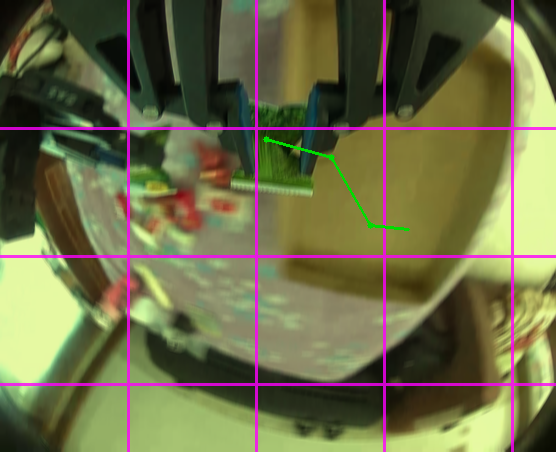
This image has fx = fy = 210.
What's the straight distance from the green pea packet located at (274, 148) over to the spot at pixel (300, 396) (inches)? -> 58.2
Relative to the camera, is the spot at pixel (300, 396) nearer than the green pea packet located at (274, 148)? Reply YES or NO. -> NO
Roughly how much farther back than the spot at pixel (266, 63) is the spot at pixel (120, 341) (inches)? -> 37.8
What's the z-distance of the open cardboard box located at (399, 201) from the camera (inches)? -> 7.8
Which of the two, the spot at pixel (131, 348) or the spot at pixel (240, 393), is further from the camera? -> spot at pixel (131, 348)
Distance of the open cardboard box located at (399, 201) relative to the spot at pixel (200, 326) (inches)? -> 22.3
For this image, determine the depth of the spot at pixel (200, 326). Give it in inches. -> 20.4
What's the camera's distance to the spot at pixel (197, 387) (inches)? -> 43.7
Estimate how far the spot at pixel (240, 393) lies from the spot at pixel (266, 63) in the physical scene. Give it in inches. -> 61.8
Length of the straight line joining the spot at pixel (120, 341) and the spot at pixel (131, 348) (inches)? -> 8.9
